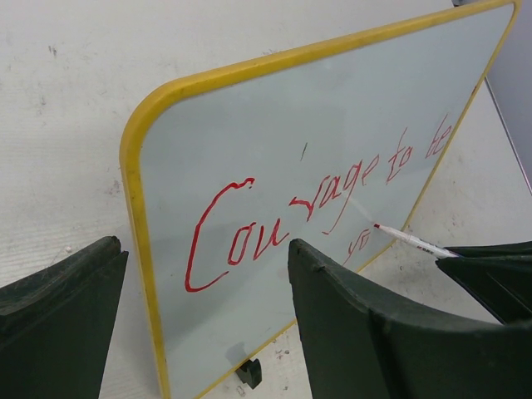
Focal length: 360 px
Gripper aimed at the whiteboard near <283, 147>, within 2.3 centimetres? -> no
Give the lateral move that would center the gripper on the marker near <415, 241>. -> right by 19.8 centimetres
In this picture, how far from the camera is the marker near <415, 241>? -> roughly 34.8 centimetres
